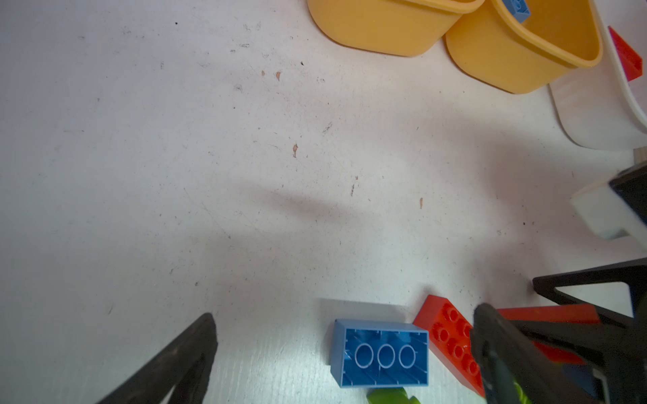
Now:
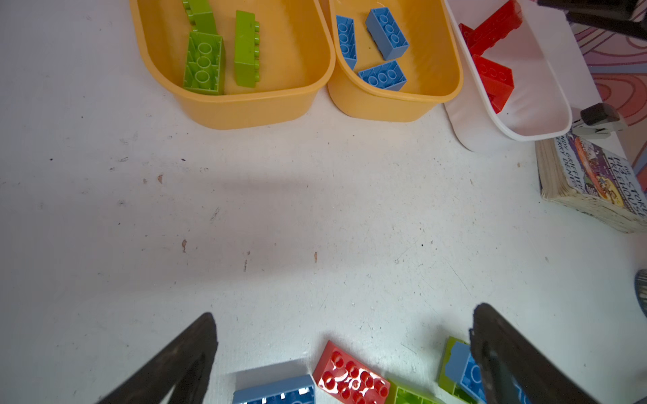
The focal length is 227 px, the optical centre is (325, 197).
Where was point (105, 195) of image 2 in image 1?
[223, 75]
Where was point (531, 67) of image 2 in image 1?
out of view
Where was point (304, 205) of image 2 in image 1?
[413, 147]
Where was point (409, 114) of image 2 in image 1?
[530, 81]
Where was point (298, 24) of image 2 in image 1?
out of view
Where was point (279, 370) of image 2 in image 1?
[377, 311]
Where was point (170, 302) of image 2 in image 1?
[275, 204]
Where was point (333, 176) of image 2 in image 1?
[442, 126]
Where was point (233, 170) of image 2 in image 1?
[348, 89]
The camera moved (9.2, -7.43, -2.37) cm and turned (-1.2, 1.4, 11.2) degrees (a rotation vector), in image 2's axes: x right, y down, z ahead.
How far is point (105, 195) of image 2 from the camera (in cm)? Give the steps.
In image 1: (223, 75)
Lens distortion: small, but non-square pixels can throw off triangulation
Estimated depth ≈ 19.8 cm
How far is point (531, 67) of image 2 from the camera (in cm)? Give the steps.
In image 1: out of view, so can't triangulate
Estimated depth ≈ 35.1 cm
